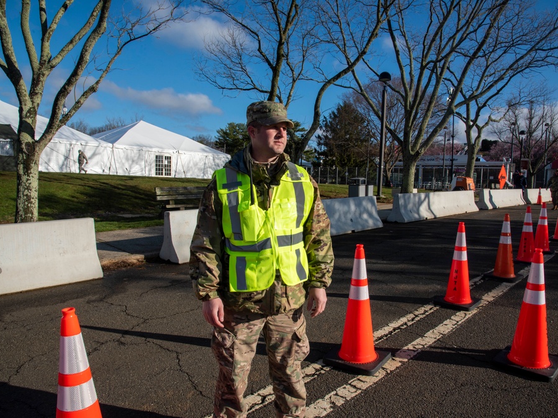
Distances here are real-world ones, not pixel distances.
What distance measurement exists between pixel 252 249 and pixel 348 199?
890 centimetres

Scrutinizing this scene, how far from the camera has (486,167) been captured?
158ft

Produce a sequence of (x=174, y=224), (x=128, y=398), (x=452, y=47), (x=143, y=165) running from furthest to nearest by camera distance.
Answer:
1. (x=143, y=165)
2. (x=452, y=47)
3. (x=174, y=224)
4. (x=128, y=398)

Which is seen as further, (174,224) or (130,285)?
(174,224)

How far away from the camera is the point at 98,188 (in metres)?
16.0

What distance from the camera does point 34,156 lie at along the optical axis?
295 inches

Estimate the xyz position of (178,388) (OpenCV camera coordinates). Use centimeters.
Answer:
(-72, 129, 297)

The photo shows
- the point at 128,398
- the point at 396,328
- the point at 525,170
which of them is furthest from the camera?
the point at 525,170

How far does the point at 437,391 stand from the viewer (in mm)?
2889

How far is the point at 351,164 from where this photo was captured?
51.0 metres

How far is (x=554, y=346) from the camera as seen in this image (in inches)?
144

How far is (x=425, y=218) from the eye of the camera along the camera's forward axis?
45.6 feet

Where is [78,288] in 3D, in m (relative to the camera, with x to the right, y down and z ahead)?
(-2.70, 1.07, 5.58)

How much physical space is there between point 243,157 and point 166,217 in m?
4.91

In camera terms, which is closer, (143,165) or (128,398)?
(128,398)

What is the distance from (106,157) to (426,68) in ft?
64.9

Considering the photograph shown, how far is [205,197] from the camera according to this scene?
2174 mm

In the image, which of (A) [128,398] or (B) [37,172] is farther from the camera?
(B) [37,172]

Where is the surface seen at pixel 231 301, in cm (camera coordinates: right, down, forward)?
(-25, 48, 216)

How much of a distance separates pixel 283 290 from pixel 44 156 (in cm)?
2555

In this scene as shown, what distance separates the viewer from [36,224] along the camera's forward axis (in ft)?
18.3

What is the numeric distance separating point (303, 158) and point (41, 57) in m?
45.8

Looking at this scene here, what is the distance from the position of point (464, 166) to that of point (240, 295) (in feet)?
192
